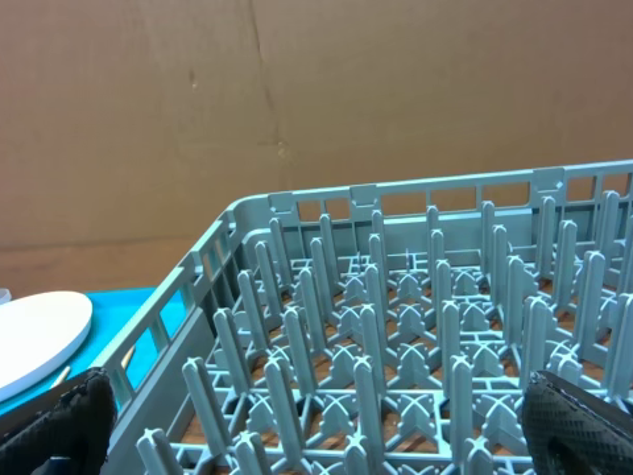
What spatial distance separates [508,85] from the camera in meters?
0.528

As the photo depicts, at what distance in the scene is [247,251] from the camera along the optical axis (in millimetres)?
485

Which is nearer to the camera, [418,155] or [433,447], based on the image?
[433,447]

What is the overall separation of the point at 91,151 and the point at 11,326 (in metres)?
0.290

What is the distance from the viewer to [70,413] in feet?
0.259

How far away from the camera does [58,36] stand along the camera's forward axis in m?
0.585

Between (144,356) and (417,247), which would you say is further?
(417,247)

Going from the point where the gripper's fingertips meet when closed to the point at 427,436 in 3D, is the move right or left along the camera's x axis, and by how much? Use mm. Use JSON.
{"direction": "right", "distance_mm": 72}

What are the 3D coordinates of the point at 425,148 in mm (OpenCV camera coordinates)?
(146, -120, 575)

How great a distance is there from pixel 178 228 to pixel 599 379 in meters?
0.580

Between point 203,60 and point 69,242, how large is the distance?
400mm

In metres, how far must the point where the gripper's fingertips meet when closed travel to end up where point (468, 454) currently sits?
0.191

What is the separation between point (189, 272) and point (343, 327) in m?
0.145

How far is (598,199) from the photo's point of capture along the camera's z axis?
1.388ft

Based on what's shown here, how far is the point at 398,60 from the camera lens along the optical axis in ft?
1.755

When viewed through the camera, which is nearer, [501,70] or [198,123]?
[501,70]

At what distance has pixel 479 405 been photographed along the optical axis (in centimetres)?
28.2

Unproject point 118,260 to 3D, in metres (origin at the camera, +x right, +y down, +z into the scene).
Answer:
(-0.308, 0.036, 0.662)

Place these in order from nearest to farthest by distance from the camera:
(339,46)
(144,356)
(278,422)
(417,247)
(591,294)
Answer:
1. (278,422)
2. (591,294)
3. (144,356)
4. (417,247)
5. (339,46)

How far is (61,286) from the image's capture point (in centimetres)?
60.7

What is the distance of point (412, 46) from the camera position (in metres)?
0.527

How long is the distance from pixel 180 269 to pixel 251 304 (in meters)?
0.066

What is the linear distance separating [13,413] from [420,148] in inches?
22.05

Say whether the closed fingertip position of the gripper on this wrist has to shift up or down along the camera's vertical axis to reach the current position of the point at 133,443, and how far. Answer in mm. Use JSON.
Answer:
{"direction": "down", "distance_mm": 98}

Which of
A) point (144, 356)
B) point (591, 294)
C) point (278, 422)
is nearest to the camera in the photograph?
point (278, 422)

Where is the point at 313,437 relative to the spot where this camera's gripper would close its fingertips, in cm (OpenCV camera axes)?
(-0.2, 10.1, 19.5)

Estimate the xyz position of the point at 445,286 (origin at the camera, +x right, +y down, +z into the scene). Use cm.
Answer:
(10.1, 3.9, 33.6)
